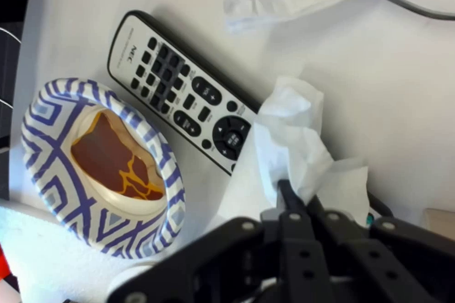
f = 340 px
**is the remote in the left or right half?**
left

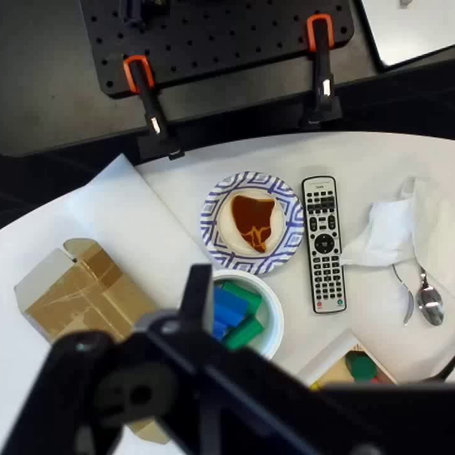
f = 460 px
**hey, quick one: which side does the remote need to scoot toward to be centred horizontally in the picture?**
left

